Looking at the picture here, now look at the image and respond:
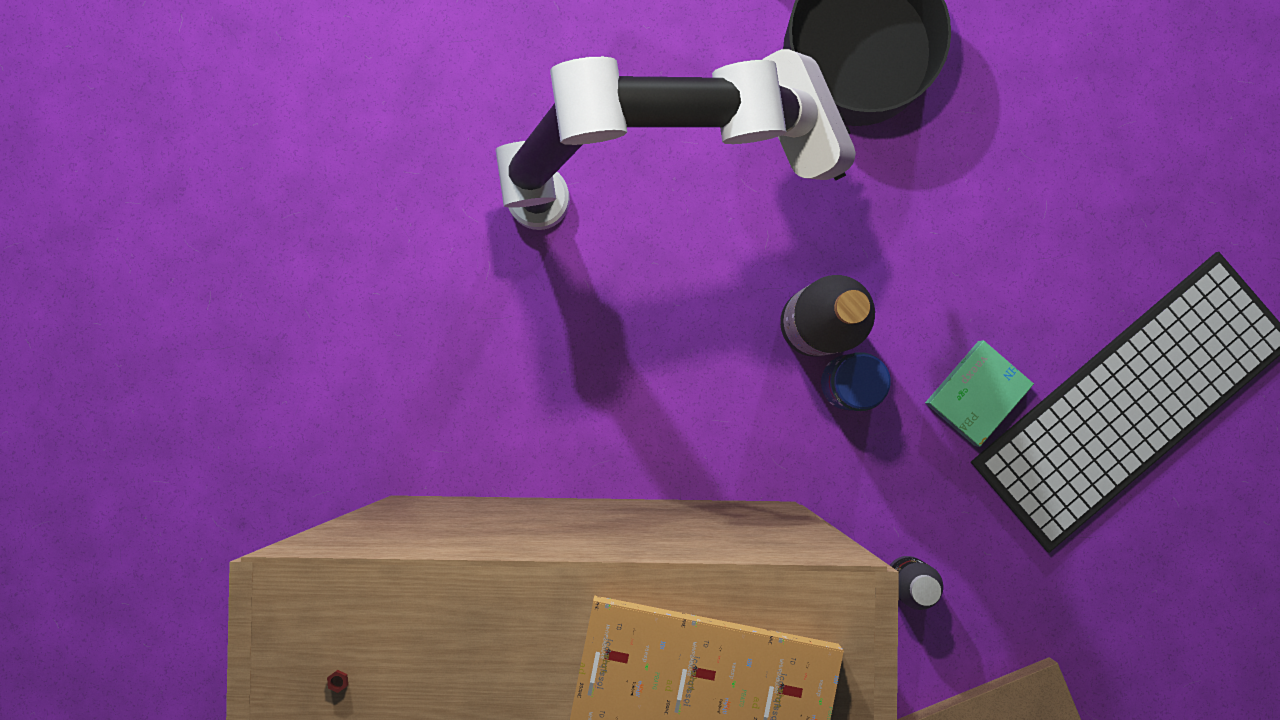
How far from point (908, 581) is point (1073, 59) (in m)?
0.609

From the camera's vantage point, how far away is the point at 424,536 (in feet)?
3.885

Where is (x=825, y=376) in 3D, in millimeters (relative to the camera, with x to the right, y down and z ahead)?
(200, 18, 1597)

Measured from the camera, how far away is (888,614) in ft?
3.351

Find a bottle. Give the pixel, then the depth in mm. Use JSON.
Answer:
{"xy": [917, 583], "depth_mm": 1523}

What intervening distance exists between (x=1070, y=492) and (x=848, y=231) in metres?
0.375

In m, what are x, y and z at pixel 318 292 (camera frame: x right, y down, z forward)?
(-0.356, -0.075, 1.640)

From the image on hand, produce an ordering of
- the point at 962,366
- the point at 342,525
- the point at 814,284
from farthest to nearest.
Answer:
the point at 962,366 > the point at 814,284 > the point at 342,525

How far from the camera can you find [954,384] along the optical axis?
1.609 metres

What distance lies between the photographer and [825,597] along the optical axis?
1022mm

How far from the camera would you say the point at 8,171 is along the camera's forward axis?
164.3 cm

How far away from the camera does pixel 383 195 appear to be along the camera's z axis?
1642 millimetres

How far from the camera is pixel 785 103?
1213mm

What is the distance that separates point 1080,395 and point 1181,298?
0.154 meters

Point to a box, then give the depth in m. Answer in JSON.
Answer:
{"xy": [979, 393], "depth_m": 1.608}

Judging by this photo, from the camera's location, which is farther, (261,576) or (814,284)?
(814,284)

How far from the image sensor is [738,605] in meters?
1.022

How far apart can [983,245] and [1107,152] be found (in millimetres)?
173
